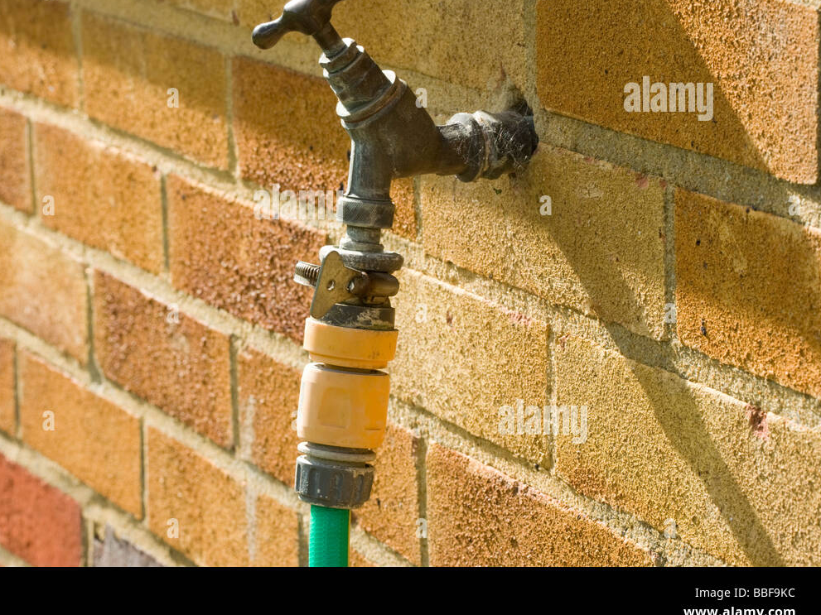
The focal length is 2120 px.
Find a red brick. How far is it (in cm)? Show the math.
Pixel: (164, 355)
Endpoints: (93, 289), (230, 422)
Size in pixels = √((230 − 93)² + (422 − 289)²) = 191 px
Actual size ≈ 11.0 cm
Distance from the camera = focal length × actual size / size in pixels = 2120 × 11.0 / 191 = 122.1 cm
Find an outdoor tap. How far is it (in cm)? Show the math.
Pixel: (393, 117)
Endpoints: (279, 16), (470, 180)
Size in pixels = √((470 − 279)² + (180 − 16)²) = 252 px
Actual size ≈ 10.6 cm
Distance from the camera = focal length × actual size / size in pixels = 2120 × 10.6 / 252 = 89.2 cm
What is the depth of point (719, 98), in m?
0.850
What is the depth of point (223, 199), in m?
1.138
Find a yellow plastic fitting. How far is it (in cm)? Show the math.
Pixel: (342, 407)
Endpoints: (298, 396), (387, 417)
Size in pixels = √((387 − 298)² + (417 − 396)²) = 91 px
Actual size ≈ 3.8 cm
Distance from the camera = focal length × actual size / size in pixels = 2120 × 3.8 / 91 = 88.5 cm
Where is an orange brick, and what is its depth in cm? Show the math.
Pixel: (683, 52)
Endpoints: (538, 13), (816, 110)
Size in pixels = √((816 − 538)² + (110 − 13)²) = 294 px
Actual size ≈ 11.9 cm
Distance from the camera = focal length × actual size / size in pixels = 2120 × 11.9 / 294 = 85.8 cm
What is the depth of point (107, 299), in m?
1.252
